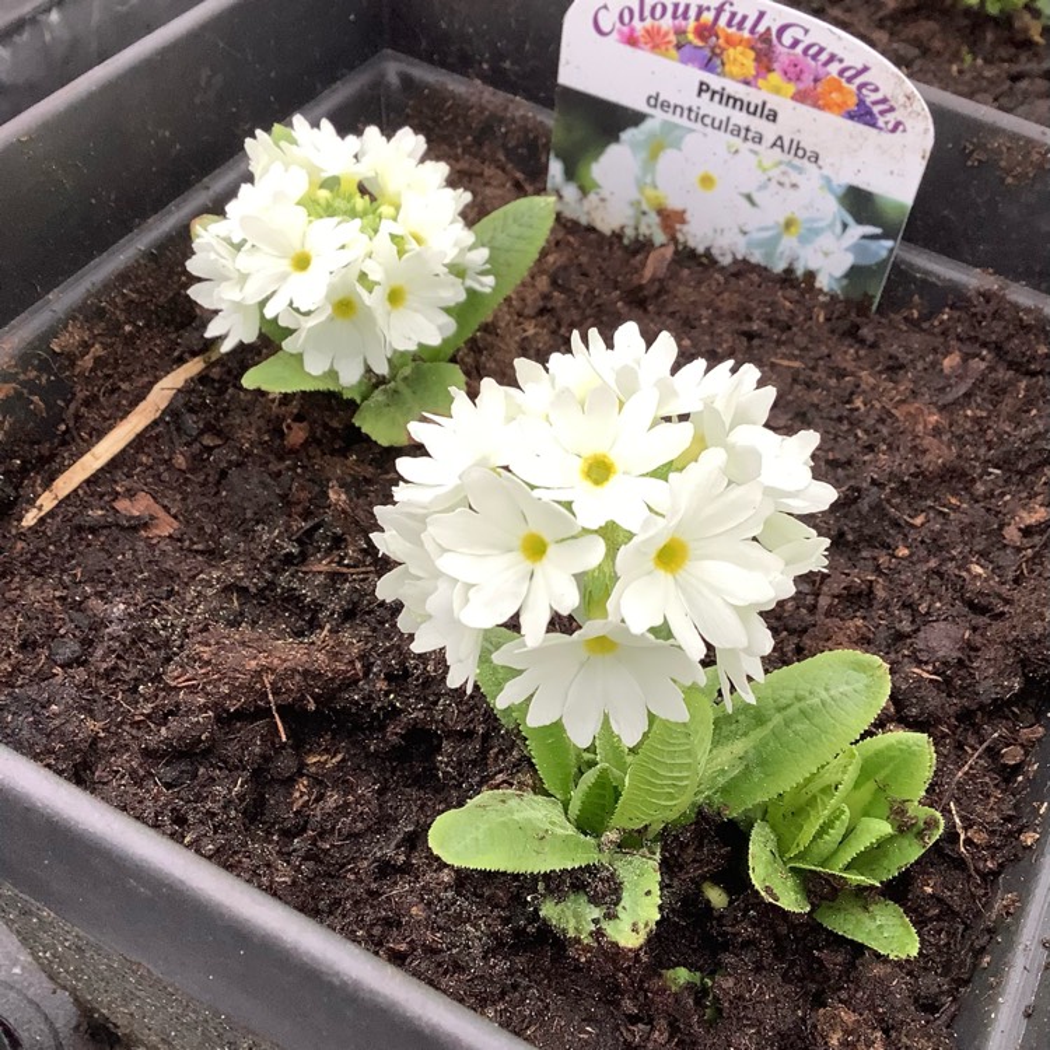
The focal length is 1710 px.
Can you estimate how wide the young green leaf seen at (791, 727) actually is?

Around 1.5cm.

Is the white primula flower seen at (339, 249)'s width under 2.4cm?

Nope.

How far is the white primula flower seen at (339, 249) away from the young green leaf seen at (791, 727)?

Around 10.7cm.

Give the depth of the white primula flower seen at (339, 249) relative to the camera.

Around 28.0cm.

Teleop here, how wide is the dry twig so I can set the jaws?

Around 0.4cm.

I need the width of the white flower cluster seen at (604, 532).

Around 5.7cm.

